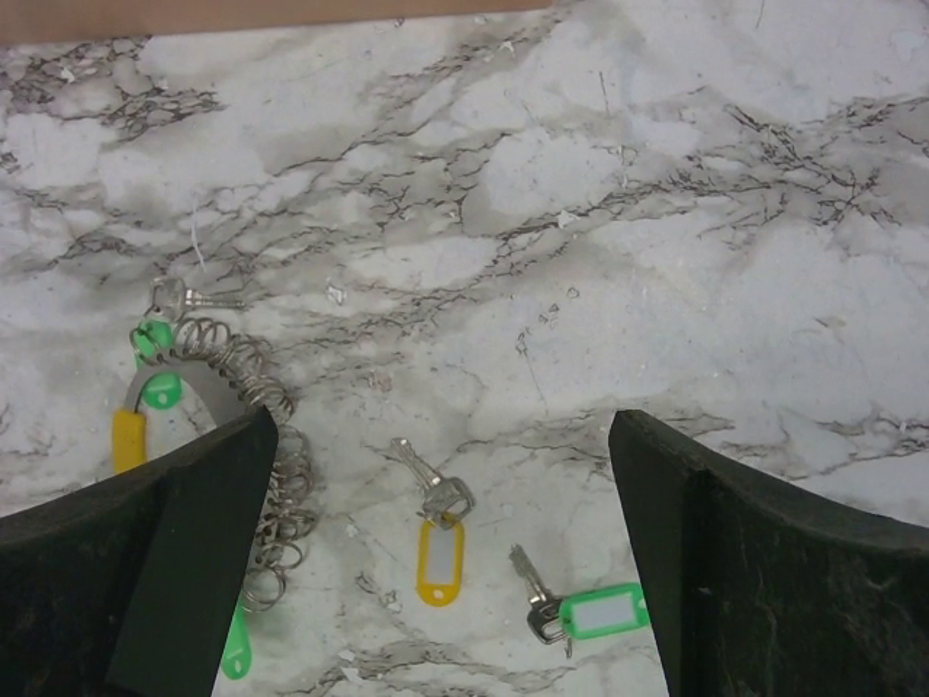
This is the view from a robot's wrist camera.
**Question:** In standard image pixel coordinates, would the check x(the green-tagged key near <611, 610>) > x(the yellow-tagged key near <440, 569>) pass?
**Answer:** Yes.

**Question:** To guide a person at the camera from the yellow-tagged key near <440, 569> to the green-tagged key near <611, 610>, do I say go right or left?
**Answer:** Right.

